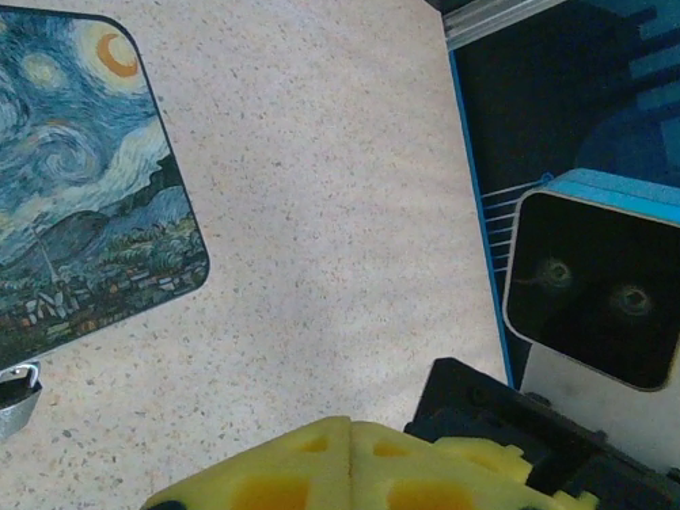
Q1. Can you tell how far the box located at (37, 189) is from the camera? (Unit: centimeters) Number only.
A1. 19.3

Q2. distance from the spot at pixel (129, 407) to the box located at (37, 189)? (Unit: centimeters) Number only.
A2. 14.1

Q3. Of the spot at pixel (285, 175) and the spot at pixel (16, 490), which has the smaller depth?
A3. spot at pixel (16, 490)

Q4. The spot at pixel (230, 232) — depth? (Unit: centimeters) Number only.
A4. 36.6

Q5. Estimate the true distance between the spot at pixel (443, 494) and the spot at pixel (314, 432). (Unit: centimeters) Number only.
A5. 2.3

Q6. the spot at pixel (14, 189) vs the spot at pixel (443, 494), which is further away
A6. spot at pixel (14, 189)

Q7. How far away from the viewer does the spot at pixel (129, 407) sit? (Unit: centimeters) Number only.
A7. 28.6

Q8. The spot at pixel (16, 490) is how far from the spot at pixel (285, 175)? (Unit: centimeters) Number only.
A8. 27.4

